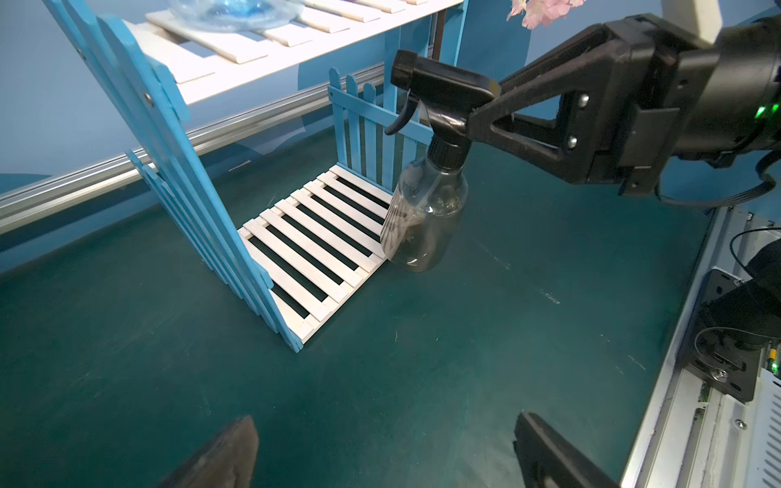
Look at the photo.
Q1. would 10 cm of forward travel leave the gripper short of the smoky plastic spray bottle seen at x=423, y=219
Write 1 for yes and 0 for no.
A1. 1

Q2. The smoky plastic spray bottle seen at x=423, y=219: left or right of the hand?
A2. Right.

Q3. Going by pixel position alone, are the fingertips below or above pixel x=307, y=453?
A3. Above.

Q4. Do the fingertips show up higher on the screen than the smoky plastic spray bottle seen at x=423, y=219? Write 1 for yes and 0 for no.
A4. 0.

